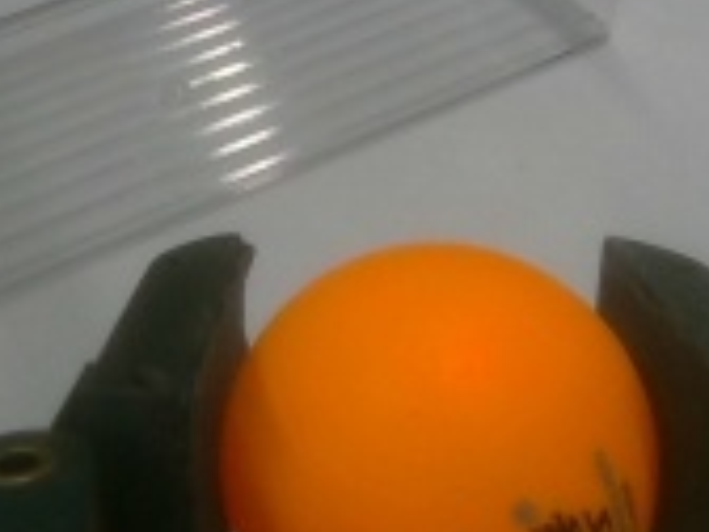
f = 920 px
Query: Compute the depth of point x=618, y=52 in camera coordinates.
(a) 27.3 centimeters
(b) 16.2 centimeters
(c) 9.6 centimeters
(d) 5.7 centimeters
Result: (a) 27.3 centimeters
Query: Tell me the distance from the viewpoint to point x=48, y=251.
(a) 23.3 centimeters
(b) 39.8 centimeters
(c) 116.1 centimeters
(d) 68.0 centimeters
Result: (a) 23.3 centimeters
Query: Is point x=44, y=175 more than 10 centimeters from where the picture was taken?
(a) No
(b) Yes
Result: (b) Yes
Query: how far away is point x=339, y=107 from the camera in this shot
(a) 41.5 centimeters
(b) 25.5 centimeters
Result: (b) 25.5 centimeters
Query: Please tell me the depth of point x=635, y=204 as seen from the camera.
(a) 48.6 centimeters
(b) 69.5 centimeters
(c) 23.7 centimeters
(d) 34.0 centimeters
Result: (c) 23.7 centimeters
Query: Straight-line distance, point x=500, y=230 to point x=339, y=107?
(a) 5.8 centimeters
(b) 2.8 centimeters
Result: (a) 5.8 centimeters
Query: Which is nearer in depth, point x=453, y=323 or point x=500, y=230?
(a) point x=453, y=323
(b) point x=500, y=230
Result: (a) point x=453, y=323
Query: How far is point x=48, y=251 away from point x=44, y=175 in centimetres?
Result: 2.8 centimeters
